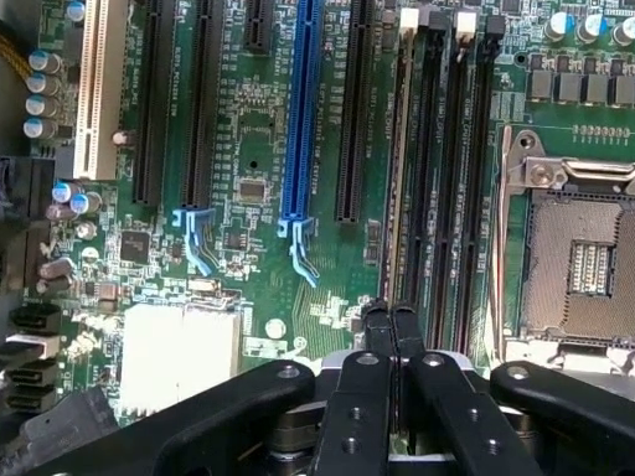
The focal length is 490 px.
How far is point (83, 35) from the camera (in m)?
0.194
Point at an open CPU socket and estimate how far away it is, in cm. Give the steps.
Position in the image: (595, 258)
Opposite edges: (592, 372), (609, 161)
Span in pixels = √((609 - 592)² + (372 - 161)²) = 212 px
Physical span ≈ 8.0 cm
Distance from the camera = focal length · physical span / span in pixels = 490 · 8.0 / 212 = 18.5 cm
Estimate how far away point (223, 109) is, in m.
0.198
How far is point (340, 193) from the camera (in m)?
0.189
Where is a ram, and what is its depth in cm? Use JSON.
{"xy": [393, 153], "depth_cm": 19.1}
